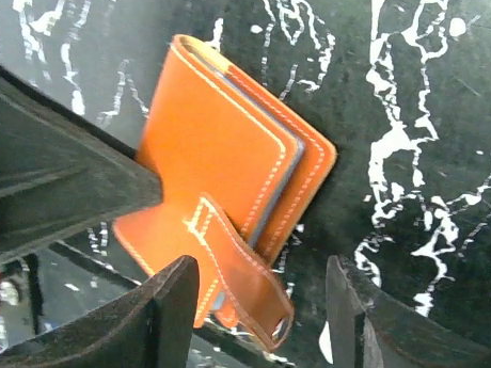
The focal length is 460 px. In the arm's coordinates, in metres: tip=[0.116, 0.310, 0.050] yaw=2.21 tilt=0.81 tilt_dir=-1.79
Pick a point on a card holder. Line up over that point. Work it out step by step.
Card holder: pixel (237, 156)
Where the gripper would land: (319, 232)
Offset right in the image ≈ -0.023 m
Offset up in the image ≈ 0.031 m
Image right, in the arm's axes = (cos(yaw), sin(yaw)) = (cos(2.21), sin(2.21)) = (-0.597, 0.803)
Image up, in the arm's axes = (-sin(yaw), cos(yaw)) = (-0.803, -0.597)
Move = offset right * image right + offset up * image up = -0.023 * (-0.597, 0.803) + 0.031 * (-0.803, -0.597) = (-0.011, -0.037) m
Goal = tip + move = (0.116, 0.310) + (-0.011, -0.037) = (0.105, 0.273) m
Distance to move = sqrt((-0.011)^2 + (-0.037)^2) = 0.039 m
Lined up before moving (within 0.02 m)? 0.039 >= 0.02, so no
